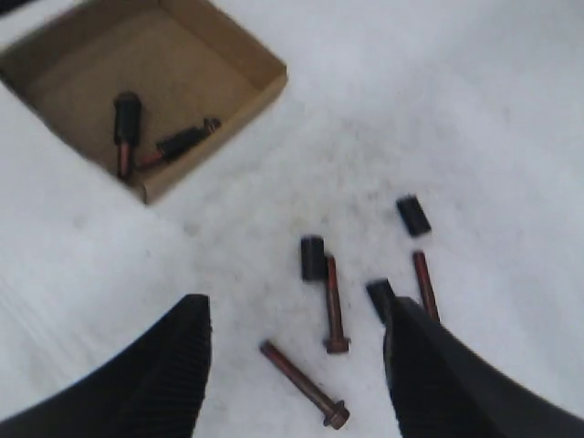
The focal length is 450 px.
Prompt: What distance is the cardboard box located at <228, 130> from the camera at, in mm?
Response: ~335 mm

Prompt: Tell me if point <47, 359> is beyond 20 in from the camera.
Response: no

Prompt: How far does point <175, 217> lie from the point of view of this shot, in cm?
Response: ~33.4 cm

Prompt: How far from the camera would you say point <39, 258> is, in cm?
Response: ~30.3 cm

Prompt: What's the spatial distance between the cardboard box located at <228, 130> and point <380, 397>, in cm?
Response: ~21.8 cm

